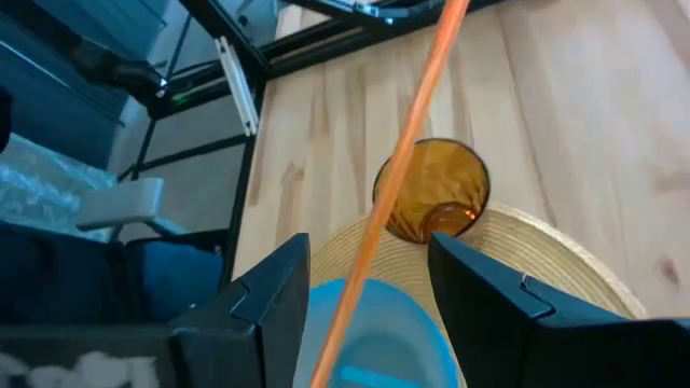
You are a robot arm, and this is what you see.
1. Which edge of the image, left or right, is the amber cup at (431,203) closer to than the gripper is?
right
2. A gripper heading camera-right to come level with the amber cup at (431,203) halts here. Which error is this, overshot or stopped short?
stopped short
